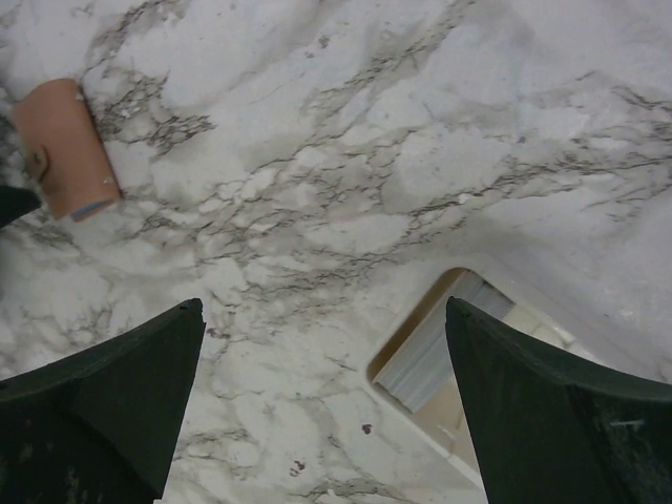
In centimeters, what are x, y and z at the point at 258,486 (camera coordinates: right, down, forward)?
(-7.4, 21.2, 37.3)

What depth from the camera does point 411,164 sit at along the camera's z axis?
0.258 meters

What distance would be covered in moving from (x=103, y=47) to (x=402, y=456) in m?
0.401

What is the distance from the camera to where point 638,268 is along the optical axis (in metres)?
0.222

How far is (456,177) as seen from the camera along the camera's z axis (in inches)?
9.81

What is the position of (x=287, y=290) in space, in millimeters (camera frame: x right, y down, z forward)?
(-40, 27, 314)

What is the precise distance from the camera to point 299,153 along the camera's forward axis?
285 millimetres

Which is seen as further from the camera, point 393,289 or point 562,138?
point 393,289

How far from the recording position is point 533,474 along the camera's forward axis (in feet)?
0.268

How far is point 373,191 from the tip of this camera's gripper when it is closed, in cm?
13.9

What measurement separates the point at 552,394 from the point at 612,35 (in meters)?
0.214

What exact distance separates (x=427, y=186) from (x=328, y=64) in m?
0.102

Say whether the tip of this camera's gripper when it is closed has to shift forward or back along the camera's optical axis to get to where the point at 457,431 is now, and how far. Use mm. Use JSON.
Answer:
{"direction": "forward", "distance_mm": 83}

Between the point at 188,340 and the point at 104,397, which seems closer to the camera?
the point at 104,397

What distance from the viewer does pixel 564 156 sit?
0.225 metres

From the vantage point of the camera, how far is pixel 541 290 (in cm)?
24.4

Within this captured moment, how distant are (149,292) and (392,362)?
0.820ft

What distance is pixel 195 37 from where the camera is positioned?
0.974ft

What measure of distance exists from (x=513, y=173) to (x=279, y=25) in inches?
7.03

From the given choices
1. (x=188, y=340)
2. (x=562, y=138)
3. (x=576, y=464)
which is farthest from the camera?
(x=562, y=138)

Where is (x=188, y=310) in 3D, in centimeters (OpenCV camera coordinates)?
(-4.9, 1.8, 13.4)

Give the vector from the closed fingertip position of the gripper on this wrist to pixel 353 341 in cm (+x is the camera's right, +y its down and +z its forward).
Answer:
(1.6, 4.4, 15.2)

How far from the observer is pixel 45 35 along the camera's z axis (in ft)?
1.159

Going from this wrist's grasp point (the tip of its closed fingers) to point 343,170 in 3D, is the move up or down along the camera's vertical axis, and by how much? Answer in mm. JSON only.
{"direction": "up", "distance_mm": 76}

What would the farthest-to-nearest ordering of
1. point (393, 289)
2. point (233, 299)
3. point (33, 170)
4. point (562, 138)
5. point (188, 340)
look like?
1. point (33, 170)
2. point (233, 299)
3. point (393, 289)
4. point (562, 138)
5. point (188, 340)

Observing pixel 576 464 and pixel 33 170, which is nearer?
pixel 576 464

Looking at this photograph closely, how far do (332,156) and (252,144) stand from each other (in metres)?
0.063
